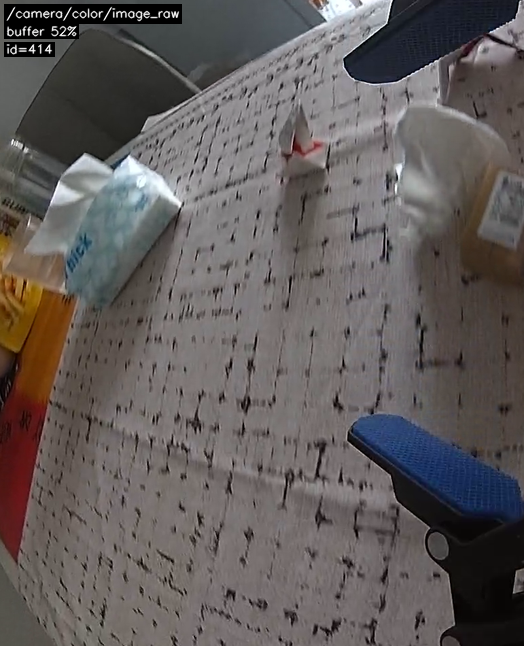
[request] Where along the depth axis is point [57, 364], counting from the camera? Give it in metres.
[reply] 0.481 m
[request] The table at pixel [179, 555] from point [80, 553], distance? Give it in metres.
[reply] 0.145 m
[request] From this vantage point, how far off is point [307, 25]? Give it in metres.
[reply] 1.035 m
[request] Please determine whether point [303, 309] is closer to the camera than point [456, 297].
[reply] nope
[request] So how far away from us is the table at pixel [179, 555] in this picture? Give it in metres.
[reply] 0.251 m
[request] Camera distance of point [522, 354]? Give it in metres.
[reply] 0.160 m
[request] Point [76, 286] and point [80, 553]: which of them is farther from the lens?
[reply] point [76, 286]
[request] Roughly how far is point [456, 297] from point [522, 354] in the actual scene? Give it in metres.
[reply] 0.046 m
